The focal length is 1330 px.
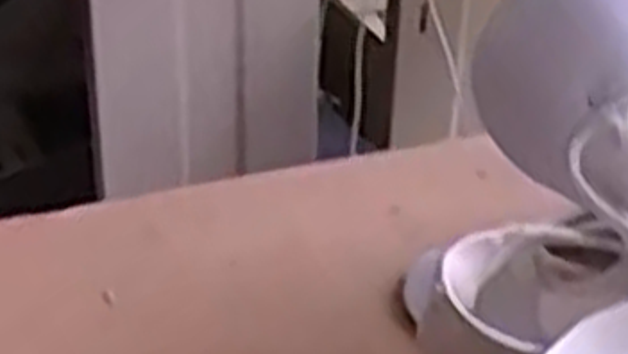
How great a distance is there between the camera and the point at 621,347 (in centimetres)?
52.0

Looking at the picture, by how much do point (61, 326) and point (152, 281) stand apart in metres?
0.05

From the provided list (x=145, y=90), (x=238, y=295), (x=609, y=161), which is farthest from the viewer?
(x=145, y=90)

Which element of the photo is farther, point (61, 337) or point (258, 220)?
point (258, 220)

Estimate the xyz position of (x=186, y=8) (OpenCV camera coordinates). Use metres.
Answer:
(-0.150, -0.200, 1.628)

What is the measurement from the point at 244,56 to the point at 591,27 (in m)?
1.14

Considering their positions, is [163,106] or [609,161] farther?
[163,106]

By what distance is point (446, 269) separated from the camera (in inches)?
21.77

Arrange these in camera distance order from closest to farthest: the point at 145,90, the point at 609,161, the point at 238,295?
1. the point at 609,161
2. the point at 238,295
3. the point at 145,90

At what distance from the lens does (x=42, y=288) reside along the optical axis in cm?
63.7

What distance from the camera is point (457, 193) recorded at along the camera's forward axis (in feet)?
2.42

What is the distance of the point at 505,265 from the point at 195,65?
111.0 cm

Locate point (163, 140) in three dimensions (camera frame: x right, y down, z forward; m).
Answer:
(-0.191, -0.046, 1.740)

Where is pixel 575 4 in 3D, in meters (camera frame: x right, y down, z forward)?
(0.112, -0.074, 0.571)

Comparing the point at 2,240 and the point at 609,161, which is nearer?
the point at 609,161

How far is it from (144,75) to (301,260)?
3.415 feet

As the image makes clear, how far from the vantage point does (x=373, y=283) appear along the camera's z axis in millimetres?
672

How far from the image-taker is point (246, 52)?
5.533ft

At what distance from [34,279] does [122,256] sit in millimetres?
44

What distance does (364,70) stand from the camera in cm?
198.2

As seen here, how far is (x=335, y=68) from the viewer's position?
193.9cm

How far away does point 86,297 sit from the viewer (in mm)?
632

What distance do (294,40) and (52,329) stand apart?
114.0 centimetres
